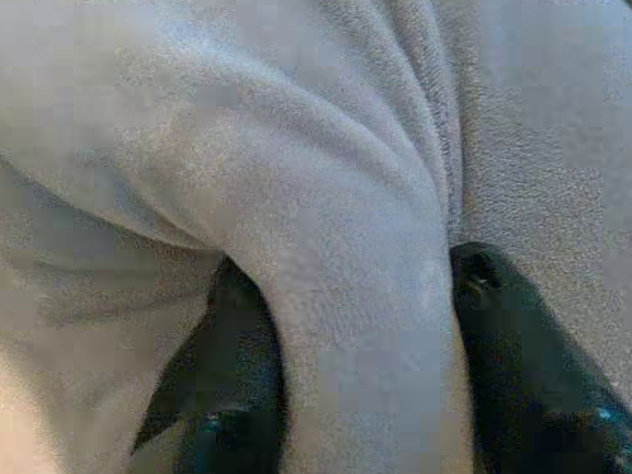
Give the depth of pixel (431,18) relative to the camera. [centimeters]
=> 10.2 centimeters
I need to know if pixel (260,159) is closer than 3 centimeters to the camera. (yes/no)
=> no
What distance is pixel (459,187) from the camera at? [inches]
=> 3.9 inches
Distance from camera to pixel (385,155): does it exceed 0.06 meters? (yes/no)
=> yes
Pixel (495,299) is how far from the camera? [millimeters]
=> 74 millimeters
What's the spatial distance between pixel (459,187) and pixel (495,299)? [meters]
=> 0.031 meters
